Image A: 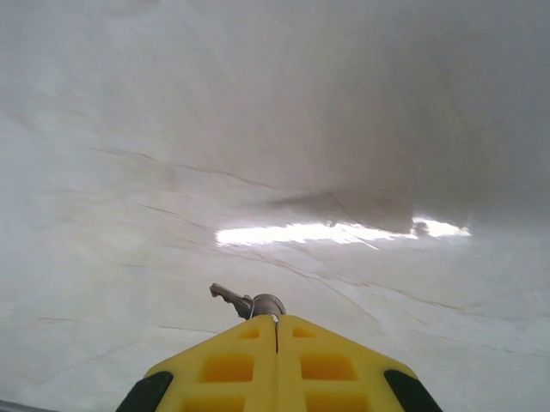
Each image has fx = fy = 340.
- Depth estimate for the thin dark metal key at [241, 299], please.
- 147 mm
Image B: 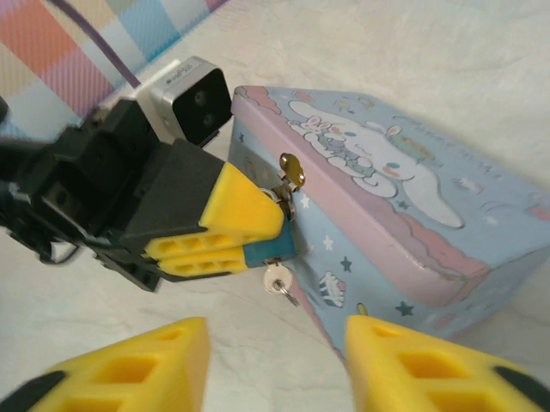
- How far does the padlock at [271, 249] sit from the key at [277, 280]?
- 16 mm
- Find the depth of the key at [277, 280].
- 162 mm
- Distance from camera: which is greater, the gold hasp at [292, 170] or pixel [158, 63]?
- Pixel [158, 63]
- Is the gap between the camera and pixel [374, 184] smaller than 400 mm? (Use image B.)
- Yes
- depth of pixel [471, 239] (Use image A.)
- 107 mm
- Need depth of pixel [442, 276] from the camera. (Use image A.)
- 115 mm
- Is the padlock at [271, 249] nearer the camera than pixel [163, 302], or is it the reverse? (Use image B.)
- The padlock at [271, 249]
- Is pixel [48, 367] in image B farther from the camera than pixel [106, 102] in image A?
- Yes
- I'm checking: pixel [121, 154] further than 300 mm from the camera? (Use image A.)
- No
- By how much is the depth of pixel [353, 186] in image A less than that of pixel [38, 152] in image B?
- 66 mm
